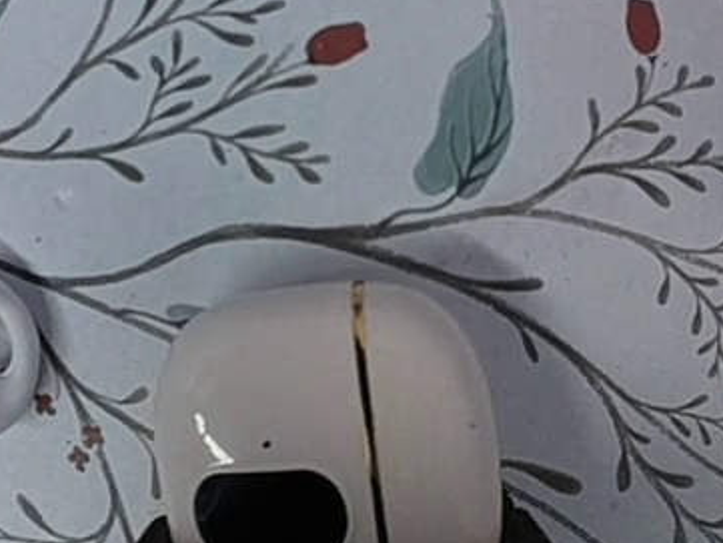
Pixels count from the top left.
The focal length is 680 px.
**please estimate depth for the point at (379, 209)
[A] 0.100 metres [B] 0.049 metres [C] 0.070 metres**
[A]

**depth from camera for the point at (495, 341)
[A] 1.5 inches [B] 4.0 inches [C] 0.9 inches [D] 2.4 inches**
[B]

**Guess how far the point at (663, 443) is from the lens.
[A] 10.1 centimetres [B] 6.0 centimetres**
[A]

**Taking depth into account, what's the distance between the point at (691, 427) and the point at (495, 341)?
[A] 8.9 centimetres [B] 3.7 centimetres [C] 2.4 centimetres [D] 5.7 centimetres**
[B]

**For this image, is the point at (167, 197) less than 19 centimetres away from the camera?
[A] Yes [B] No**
[A]

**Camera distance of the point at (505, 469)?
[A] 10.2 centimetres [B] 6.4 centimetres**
[A]

